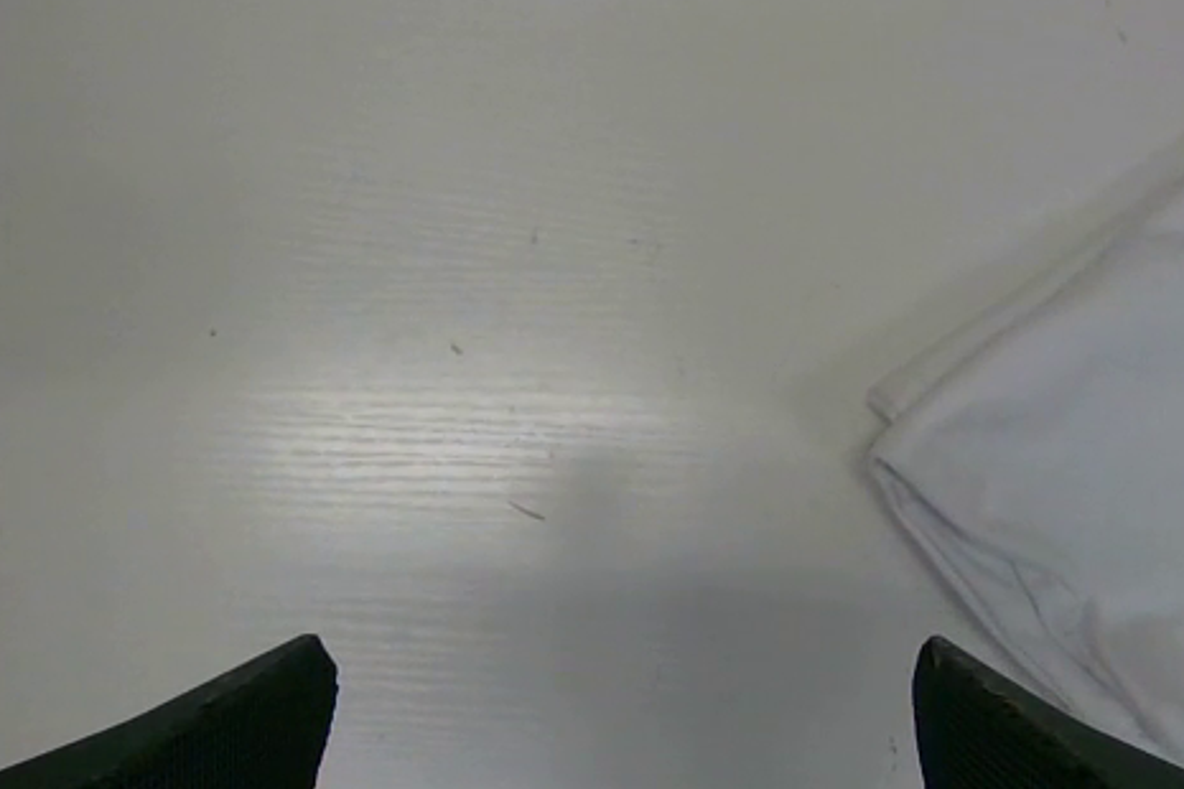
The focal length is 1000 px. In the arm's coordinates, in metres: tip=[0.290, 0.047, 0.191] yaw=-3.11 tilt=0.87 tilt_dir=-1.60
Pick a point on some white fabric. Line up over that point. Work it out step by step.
White fabric: pixel (1169, 472)
Spot straight below the gripper: (599, 581)
Offset right in the image ≈ 0.194 m
Offset up in the image ≈ 0.039 m
Image right, in the arm's axes = (cos(yaw), sin(yaw)) = (cos(-3.11), sin(-3.11)) = (-1.000, -0.032)
Image up, in the arm's axes = (-sin(yaw), cos(yaw)) = (0.032, -1.000)
Move = offset right * image right + offset up * image up = 0.194 * (-1.000, -0.032) + 0.039 * (0.032, -1.000) = (-0.193, -0.045) m
New position = tip + move = (0.290, 0.047) + (-0.193, -0.045) = (0.097, 0.002) m
Length of the move = sqrt((-0.193)^2 + (-0.045)^2) = 0.198 m
Already lined up (within 0.02 m)? 0.198 >= 0.02, so no
